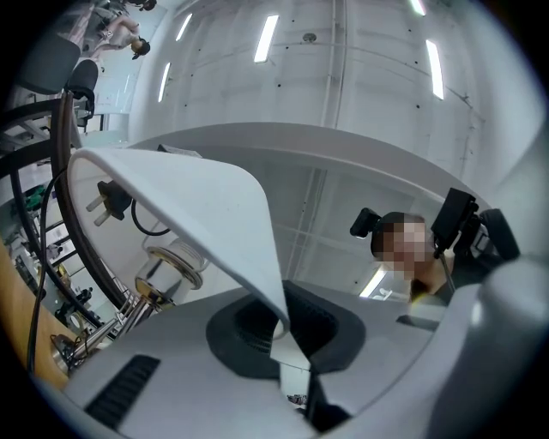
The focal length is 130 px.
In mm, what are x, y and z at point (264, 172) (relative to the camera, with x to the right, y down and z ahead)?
(-220, -924, 2524)

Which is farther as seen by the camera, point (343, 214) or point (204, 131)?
point (343, 214)

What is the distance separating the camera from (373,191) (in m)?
1.907

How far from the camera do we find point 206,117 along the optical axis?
102.13 inches

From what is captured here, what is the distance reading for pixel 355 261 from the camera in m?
2.408

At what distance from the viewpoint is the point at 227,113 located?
240.2cm

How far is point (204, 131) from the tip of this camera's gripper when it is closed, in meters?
1.660

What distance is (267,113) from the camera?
216.1 centimetres

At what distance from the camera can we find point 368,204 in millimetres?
2003

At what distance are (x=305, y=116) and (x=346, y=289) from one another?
12.594 feet

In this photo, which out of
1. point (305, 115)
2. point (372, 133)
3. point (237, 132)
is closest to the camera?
point (237, 132)

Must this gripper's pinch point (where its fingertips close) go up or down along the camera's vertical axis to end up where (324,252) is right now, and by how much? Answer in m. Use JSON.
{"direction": "down", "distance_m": 0.669}

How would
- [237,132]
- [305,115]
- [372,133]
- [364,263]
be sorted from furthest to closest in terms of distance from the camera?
[364,263]
[305,115]
[372,133]
[237,132]

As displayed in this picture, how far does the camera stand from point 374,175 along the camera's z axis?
3.019ft

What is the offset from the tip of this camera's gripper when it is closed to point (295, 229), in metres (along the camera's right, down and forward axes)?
(0.401, 0.170, 2.518)

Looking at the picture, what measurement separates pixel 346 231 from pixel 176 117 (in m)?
5.582

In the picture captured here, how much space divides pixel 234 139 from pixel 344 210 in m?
2.068

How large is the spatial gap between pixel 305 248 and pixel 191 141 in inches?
105.32

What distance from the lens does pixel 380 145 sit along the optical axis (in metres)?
0.720

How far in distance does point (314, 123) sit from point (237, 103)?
5.893 ft

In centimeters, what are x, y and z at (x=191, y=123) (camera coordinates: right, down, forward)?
(-233.2, -266.5, 275.4)

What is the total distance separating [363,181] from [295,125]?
1704mm

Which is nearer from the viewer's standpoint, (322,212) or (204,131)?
(204,131)

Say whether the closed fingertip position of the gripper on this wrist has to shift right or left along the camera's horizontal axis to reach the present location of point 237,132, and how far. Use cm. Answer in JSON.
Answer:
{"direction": "left", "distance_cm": 36.6}

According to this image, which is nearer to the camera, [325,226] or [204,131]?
[204,131]

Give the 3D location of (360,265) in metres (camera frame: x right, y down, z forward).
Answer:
(1.809, 1.000, 2.385)

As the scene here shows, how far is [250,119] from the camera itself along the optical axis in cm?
230.7
